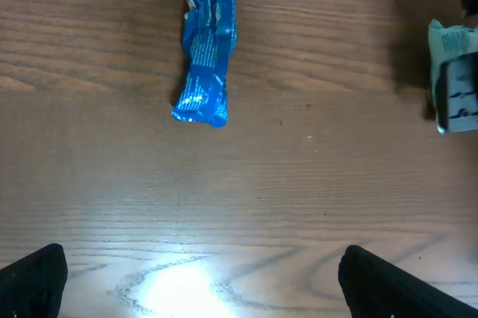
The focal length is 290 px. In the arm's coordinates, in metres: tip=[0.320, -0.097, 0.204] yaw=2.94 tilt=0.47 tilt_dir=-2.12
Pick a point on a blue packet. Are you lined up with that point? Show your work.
Blue packet: at (210, 26)
Where the gripper would land: (166, 187)
Gap right in the image: about 0.040 m
Gap up in the image: about 0.161 m
Image right, in the arm's axes = (cos(yaw), sin(yaw)) = (cos(2.94), sin(2.94)) = (-0.980, 0.200)
Image up, in the arm's axes = (-sin(yaw), cos(yaw)) = (-0.200, -0.980)
Move = gap right * image right + gap up * image up = 0.040 * (-0.980, 0.200) + 0.161 * (-0.200, -0.980) = (-0.071, -0.150) m
Target = tip + move = (0.320, -0.097) + (-0.071, -0.150) = (0.249, -0.247) m
Length of the move = sqrt((-0.071)^2 + (-0.150)^2) = 0.166 m
Lined up (within 0.02 m)? 0.166 >= 0.02, so no
